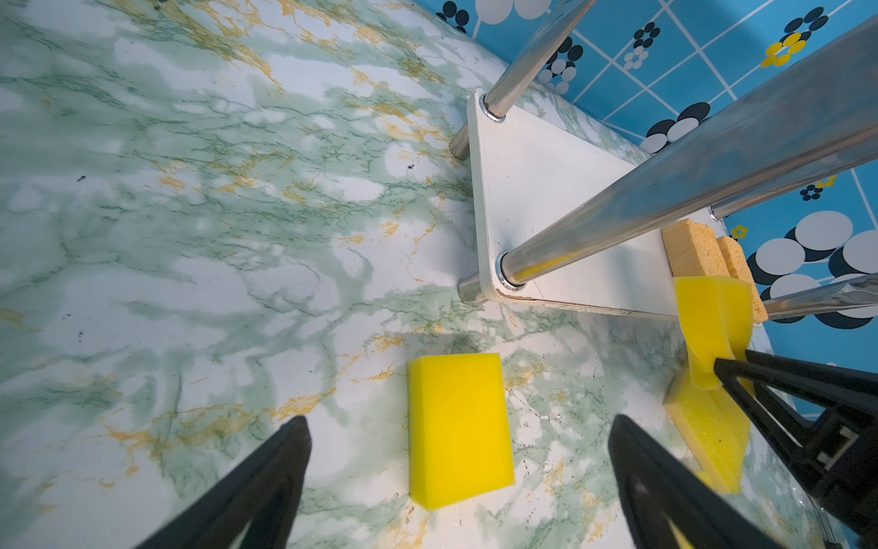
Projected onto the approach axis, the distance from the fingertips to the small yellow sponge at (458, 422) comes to 3.3 in.
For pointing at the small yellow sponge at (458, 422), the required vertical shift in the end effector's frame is down.
